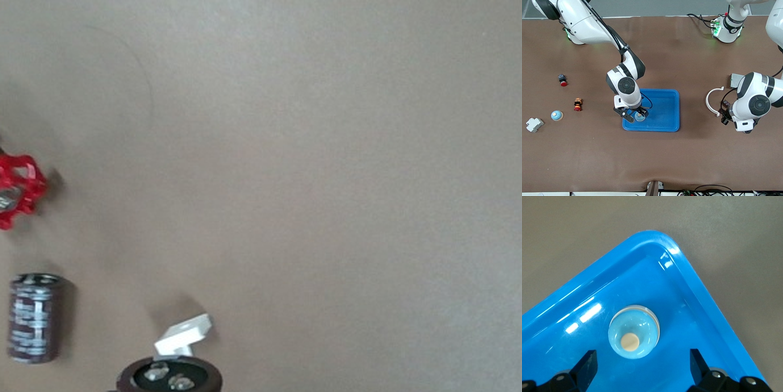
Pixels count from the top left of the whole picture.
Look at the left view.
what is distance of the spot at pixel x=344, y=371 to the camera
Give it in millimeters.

279 millimeters

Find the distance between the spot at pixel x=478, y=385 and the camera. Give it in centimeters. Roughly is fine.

27 centimeters

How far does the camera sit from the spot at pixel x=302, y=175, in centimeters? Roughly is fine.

27 centimeters

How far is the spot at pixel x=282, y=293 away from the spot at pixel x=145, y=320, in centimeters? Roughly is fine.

8 centimeters

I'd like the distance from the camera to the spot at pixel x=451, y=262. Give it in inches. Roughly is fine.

11 inches

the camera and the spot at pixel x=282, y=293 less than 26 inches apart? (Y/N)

Y

